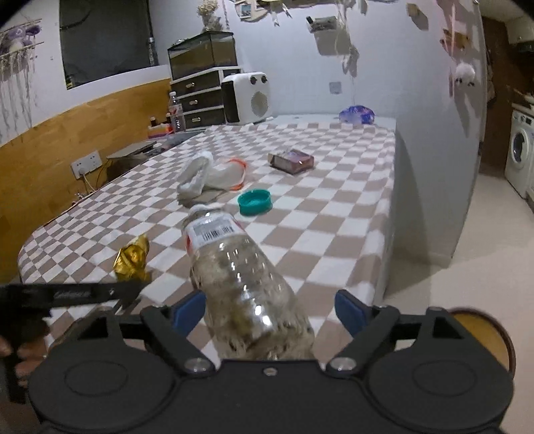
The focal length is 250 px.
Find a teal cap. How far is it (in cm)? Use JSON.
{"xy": [254, 201], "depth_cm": 37.6}
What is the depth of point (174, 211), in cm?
40.3
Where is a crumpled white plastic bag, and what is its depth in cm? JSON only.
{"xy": [207, 174], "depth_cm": 40.3}
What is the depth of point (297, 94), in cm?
105.9
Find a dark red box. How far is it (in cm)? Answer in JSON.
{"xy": [292, 160], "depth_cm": 45.7}
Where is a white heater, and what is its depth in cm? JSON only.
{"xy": [247, 98], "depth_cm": 90.2}
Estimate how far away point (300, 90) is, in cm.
103.6
